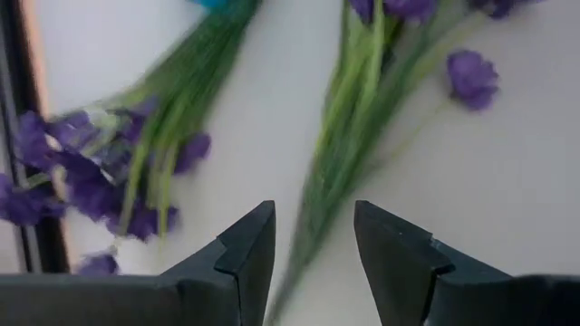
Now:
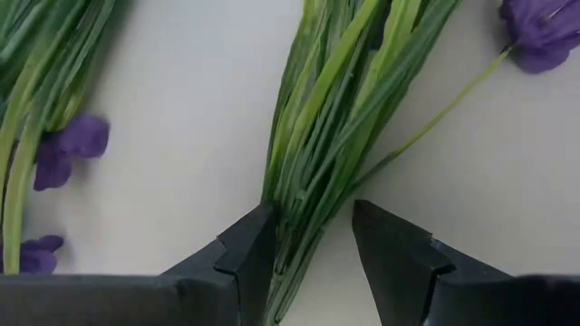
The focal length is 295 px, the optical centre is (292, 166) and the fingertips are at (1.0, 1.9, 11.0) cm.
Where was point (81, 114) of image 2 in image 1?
[196, 132]
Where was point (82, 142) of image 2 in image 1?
[195, 149]
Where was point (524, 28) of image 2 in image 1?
[458, 84]
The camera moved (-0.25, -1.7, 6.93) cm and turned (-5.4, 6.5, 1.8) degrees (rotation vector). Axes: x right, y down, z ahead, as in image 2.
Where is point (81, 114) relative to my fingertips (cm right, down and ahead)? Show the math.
Same point in image 1: (196, 132)
Lens distortion: small
Corrected for the turn = (196, 132) rotated by (5.4, -6.5, -1.8) degrees = (154, 105)
Disparity in x = 154 - 81 = 73 px
Pixels from centre = 154 - 292 = -138 px
Depth = (focal length * move right - pixels from centre * move ahead) / disparity = (295 * (-0.25) - (-138) * 6.93) / 73 = (-73.75 - (-956.34)) / 73 = 882.59 / 73 = 12.1 cm
Right of the camera = (x - centre x) * depth / focal length = (81 - 292) * 12.1 / 295 = -8.7 cm
Down from the camera = (y - centre y) * depth / focal length = (114 - 166) * 12.1 / 295 = -2.1 cm
Offset = (right, down, depth) - fingertips = (-8.7, -2.1, 12.1) - (1.0, 1.9, 11.0) = (-9.7, -4.0, 1.1) cm
Would closing now pinch that exact spot? no
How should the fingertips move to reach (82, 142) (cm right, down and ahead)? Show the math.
Same point in image 1: (195, 149)
Lens distortion: small
Corrected for the turn = (195, 149) rotated by (5.4, -6.5, -1.8) degrees = (154, 123)
Disparity in x = 154 - 82 = 72 px
Pixels from centre = 154 - 292 = -138 px
Depth = (focal length * move right - pixels from centre * move ahead) / disparity = (295 * (-0.25) - (-138) * 6.93) / 72 = (-73.75 - (-956.34)) / 72 = 882.59 / 72 = 12.3 cm
Right of the camera = (x - centre x) * depth / focal length = (82 - 292) * 12.3 / 295 = -8.8 cm
Down from the camera = (y - centre y) * depth / focal length = (142 - 166) * 12.3 / 295 = -1.0 cm
Offset = (right, down, depth) - fingertips = (-8.8, -1.0, 12.3) - (1.0, 1.9, 11.0) = (-9.8, -2.9, 1.3) cm
Would closing now pinch that exact spot? no
